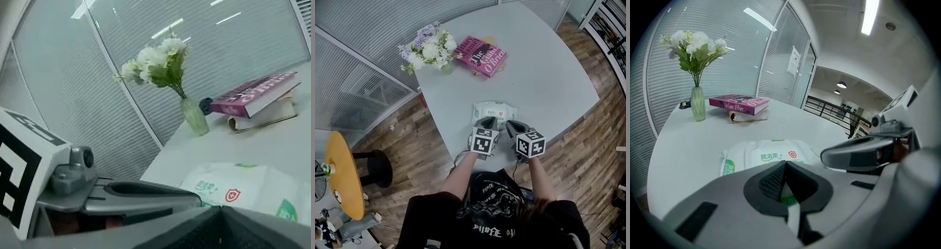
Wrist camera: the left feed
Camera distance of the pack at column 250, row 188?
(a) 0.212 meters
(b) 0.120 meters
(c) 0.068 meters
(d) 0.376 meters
b
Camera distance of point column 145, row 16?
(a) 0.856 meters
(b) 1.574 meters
a
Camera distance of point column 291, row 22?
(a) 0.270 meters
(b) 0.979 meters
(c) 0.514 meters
c
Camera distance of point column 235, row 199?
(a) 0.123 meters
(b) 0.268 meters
a
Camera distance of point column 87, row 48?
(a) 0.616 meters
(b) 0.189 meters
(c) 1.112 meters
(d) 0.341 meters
c
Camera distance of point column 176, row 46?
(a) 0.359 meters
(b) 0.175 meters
a
